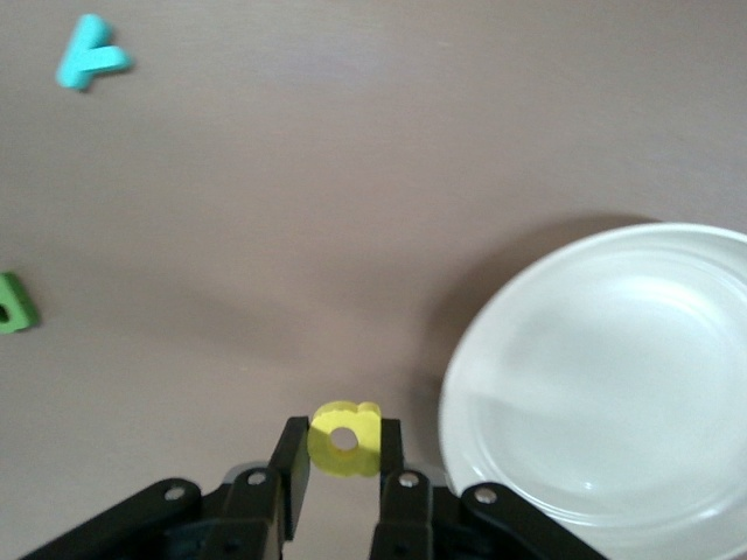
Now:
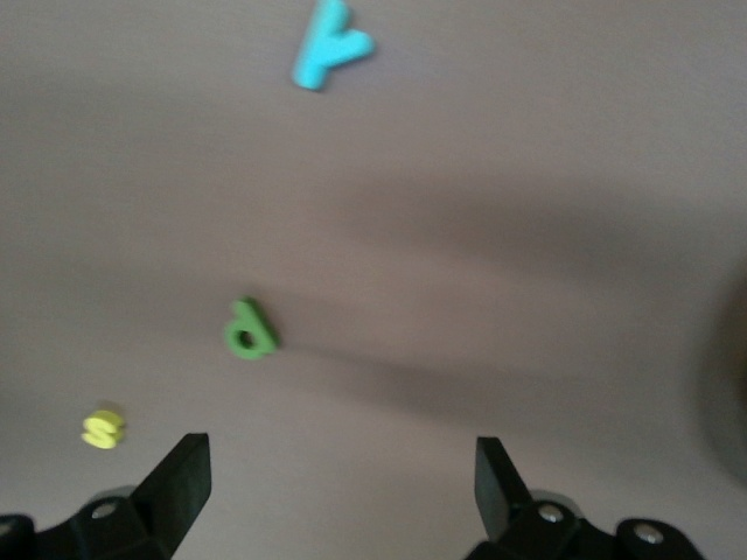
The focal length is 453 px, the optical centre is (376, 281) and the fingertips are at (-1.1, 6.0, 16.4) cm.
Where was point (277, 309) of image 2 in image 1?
[36, 286]
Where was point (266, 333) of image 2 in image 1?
[21, 307]
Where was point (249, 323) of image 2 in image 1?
[3, 296]
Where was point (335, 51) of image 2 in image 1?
[92, 60]
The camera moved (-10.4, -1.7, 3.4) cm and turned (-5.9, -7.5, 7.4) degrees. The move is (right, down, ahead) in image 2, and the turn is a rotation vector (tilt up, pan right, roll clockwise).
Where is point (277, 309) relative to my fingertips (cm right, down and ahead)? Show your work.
Match in image 1: (36, 286)
Lens distortion: small
Without the rotation = (36, 286) rotated by (5.9, 7.5, -7.4) degrees = (121, 277)
Shift in x = 121 - 277 = -156 px
Pixels from centre = 121 - 376 = -255 px
Depth = (focal length * move right - pixels from centre * move ahead) / shift = (453 * (-10.4) - (-255) * 3.4) / (-156) = (-4711.2 - (-867)) / (-156) = -3844.2 / (-156) = 24.6 cm
Right of the camera = (x - centre x) * depth / focal length = (277 - 376) * 24.6 / 453 = -5.4 cm
Down from the camera = (y - centre y) * depth / focal length = (309 - 281) * 24.6 / 453 = 1.5 cm
From the fingertips = (right, down, depth) - fingertips = (-5.4, 1.5, 24.6) - (-1.1, 6.0, 16.4) = (-4.3, -4.5, 8.2) cm
Would closing now pinch that exact spot? no
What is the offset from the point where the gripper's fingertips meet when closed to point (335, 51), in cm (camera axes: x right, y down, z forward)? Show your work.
Match in image 1: (92, 60)
Lens distortion: small
Without the rotation = (92, 60) rotated by (5.9, 7.5, -7.4) degrees = (129, 53)
Shift in x = 129 - 335 = -206 px
Pixels from centre = 129 - 376 = -247 px
Depth = (focal length * move right - pixels from centre * move ahead) / shift = (453 * (-10.4) - (-247) * 3.4) / (-206) = (-4711.2 - (-839.8)) / (-206) = -3871.4 / (-206) = 18.8 cm
Right of the camera = (x - centre x) * depth / focal length = (335 - 376) * 18.8 / 453 = -1.7 cm
Down from the camera = (y - centre y) * depth / focal length = (51 - 281) * 18.8 / 453 = -9.5 cm
From the fingertips = (right, down, depth) - fingertips = (-1.7, -9.5, 18.8) - (-1.1, 6.0, 16.4) = (-0.6, -15.5, 2.4) cm
Would closing now pinch that exact spot? no
